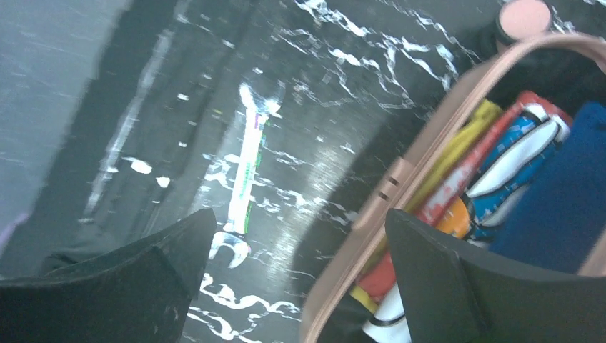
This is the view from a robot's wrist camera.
If the goal is to get the blue cloth at pixel (x=549, y=232) nearer the photo's vertical midline, should I tap its right or left side?
=> Right
Which half of the frame is the better place to drop a tool that must not touch the luggage at pixel (x=398, y=186), right or left?
=> Left
